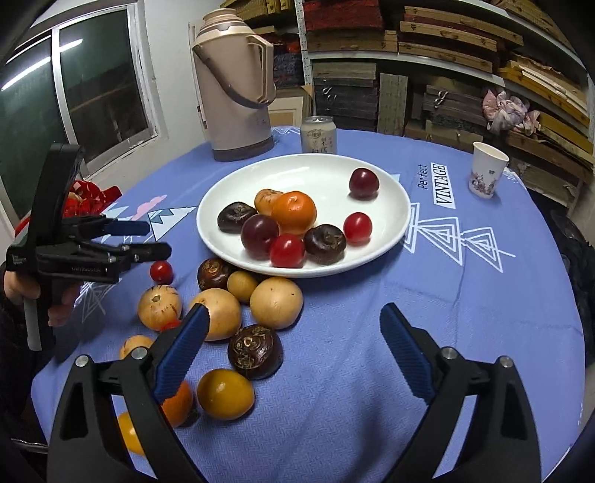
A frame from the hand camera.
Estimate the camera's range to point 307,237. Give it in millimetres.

Approx. 214 millimetres.

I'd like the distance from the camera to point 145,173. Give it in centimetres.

Approx. 114.9 centimetres.

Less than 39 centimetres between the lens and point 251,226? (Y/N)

Y.

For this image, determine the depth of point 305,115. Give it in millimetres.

Approx. 1230 millimetres.

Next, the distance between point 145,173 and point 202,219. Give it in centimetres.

Approx. 127.8 centimetres.

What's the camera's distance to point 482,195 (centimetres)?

Approx. 29.0 centimetres.

